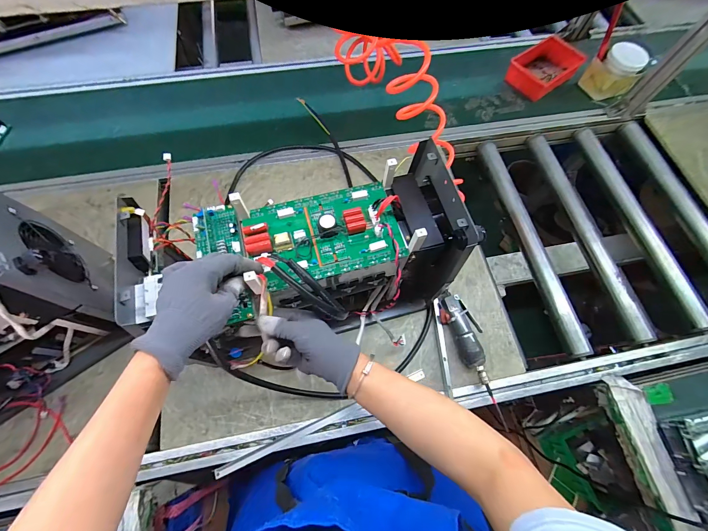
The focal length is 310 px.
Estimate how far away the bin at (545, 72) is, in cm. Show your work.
Opposite edges: (512, 88), (573, 46)
Actual span ≈ 22.2 cm
Span in pixels = √((573 - 512)² + (88 - 46)²) = 74 px
Depth = focal length · actual span / span in pixels = 310 · 22.2 / 74 = 93.0 cm
